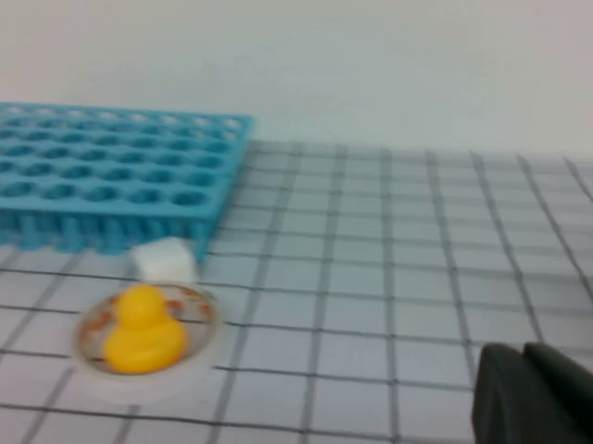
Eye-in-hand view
the spot at pixel (54, 190) z-depth (inches): 16.3
the spot at pixel (303, 395) depth from viewpoint (inches): 12.4
closer to camera (the spot at pixel (573, 328) vs the spot at pixel (561, 106)): spot at pixel (573, 328)
the spot at pixel (466, 355) distance from lens (inches): 13.6
the spot at pixel (508, 70) camera range (inches): 21.5
